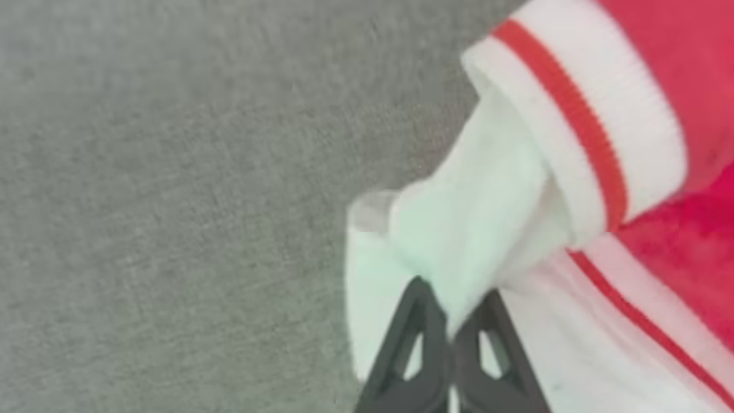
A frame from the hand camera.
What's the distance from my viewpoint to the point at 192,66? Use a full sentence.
The distance between the lens and the point at 192,66 is 19.6 cm.
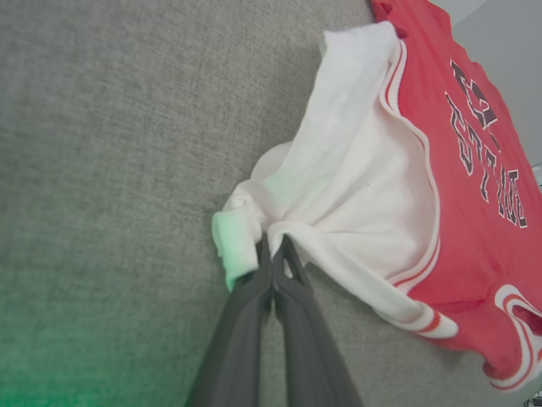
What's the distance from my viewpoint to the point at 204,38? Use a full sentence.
The distance between the lens and the point at 204,38 is 9.6 cm.
